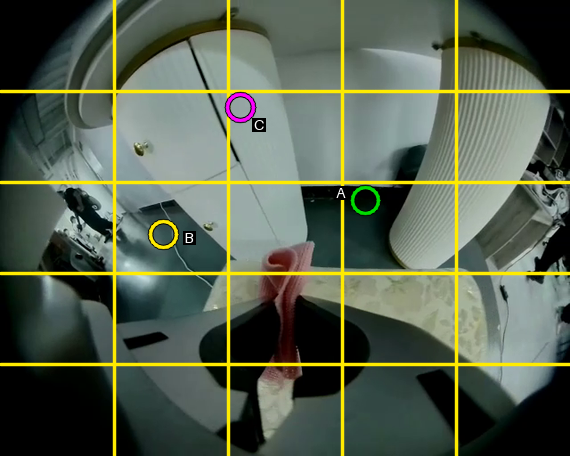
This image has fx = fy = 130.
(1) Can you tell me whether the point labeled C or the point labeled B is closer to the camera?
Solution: The point labeled C
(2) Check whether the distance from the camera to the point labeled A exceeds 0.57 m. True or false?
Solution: True
